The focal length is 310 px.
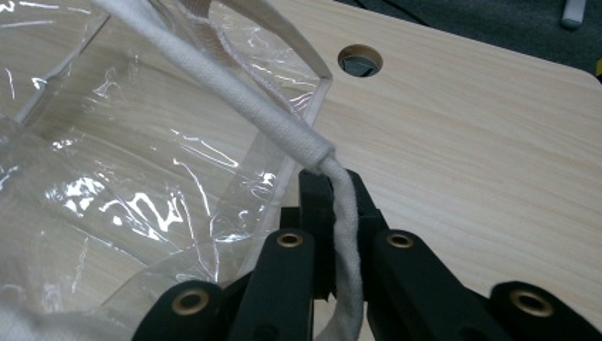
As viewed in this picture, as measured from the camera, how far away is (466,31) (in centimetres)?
130.6

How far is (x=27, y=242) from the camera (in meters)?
0.251

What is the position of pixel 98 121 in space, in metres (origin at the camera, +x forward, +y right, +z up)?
(0.302, -0.199, 0.048)

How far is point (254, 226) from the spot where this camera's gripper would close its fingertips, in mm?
157

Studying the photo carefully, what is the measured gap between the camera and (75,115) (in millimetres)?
305

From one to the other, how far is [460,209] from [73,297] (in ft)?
1.047

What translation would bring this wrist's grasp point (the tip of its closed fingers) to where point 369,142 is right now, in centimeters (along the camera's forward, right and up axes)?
(18.2, 5.7, 3.3)

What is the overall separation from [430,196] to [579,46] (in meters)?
1.551

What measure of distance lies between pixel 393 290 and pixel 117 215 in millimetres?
265

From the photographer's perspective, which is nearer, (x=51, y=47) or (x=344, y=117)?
(x=344, y=117)

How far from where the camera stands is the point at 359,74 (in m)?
0.341

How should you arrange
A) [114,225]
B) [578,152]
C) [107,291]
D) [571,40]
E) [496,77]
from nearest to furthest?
[107,291] → [114,225] → [578,152] → [496,77] → [571,40]

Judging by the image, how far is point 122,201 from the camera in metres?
0.266

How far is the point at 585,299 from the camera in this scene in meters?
0.234

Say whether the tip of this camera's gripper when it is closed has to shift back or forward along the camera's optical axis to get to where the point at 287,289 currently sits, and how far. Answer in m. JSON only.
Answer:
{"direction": "back", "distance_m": 0.054}

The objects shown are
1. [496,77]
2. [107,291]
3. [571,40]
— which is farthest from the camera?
[571,40]

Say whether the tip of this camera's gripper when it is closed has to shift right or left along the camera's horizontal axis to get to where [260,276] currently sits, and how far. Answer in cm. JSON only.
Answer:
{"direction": "left", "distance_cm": 1.7}

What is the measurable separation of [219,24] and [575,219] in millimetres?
408

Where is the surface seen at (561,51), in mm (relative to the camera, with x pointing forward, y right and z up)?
(1264, 1077, 488)

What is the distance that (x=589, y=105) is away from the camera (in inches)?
12.41

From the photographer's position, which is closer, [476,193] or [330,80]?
[476,193]

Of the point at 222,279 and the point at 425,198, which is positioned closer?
the point at 222,279

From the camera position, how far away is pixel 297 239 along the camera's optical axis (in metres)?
0.075

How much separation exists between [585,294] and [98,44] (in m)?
0.522

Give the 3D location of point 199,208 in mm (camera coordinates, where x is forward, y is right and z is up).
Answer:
(264, -86, -32)

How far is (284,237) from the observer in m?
0.076

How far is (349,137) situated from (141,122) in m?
0.204
